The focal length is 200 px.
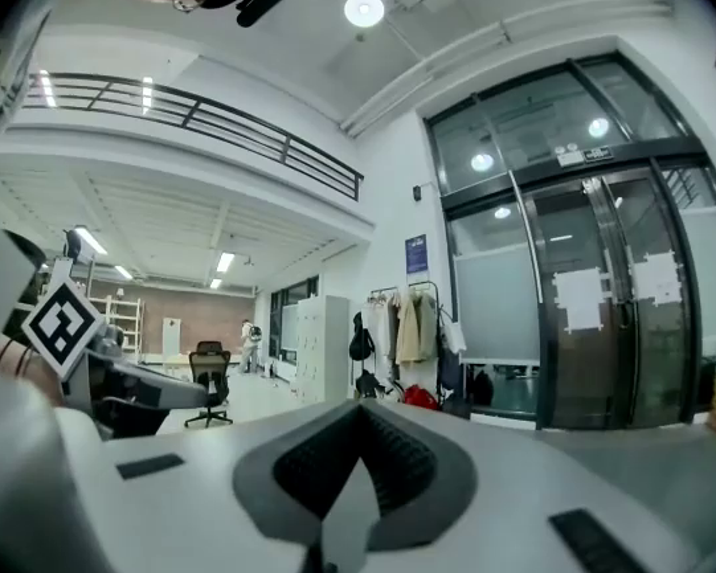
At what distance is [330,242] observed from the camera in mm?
3650

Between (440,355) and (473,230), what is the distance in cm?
158.0

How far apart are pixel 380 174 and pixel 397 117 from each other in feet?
4.106

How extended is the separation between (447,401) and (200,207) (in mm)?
3698

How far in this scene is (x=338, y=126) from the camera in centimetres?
340.3

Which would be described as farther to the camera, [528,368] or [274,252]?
[274,252]

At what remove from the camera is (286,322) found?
555.8 cm

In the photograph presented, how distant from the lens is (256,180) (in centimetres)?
189.2

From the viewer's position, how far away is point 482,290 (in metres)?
2.055

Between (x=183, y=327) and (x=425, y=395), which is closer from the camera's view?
(x=425, y=395)

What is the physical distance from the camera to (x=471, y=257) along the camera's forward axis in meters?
2.207

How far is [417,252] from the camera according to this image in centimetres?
238.1

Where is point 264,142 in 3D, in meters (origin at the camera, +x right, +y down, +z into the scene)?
(-1.249, -1.950, 2.234)

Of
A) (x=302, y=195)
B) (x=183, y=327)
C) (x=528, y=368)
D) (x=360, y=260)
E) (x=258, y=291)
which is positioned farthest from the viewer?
(x=258, y=291)

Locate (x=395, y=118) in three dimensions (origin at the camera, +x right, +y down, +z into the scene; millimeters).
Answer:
(666, -3092, 3054)

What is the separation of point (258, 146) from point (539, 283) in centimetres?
359.4

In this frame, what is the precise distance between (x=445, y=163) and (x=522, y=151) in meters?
1.091

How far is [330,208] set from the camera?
254.9 centimetres

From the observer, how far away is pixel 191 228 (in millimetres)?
2676

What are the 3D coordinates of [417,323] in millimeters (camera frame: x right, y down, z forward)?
(561, 345, 1805)

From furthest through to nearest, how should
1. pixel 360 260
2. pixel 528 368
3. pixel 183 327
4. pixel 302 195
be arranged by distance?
pixel 183 327, pixel 360 260, pixel 302 195, pixel 528 368

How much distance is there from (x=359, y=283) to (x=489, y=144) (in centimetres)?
274.0

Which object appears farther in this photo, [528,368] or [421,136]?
[421,136]
